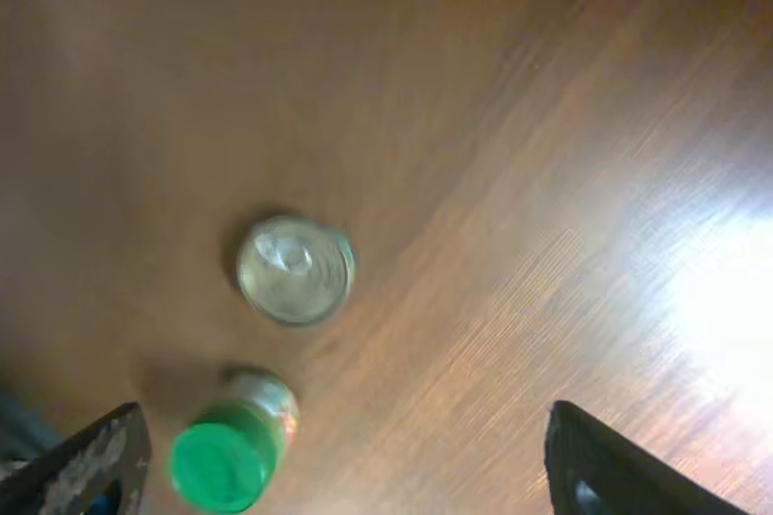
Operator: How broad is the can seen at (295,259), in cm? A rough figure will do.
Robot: It's about 8 cm across.
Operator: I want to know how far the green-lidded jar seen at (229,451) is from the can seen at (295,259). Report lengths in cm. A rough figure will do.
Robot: I get 13 cm.
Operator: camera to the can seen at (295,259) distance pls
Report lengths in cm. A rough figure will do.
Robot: The can seen at (295,259) sits about 32 cm away.
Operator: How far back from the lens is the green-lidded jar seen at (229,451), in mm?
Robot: About 290 mm.
